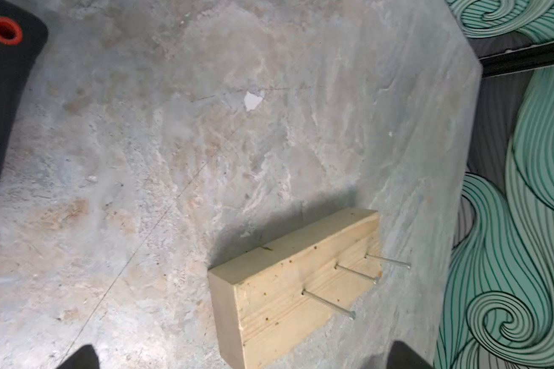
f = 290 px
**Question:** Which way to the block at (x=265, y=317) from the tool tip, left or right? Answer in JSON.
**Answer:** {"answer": "right"}

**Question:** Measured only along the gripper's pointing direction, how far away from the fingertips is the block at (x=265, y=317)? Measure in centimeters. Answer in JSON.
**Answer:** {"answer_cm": 9.8}

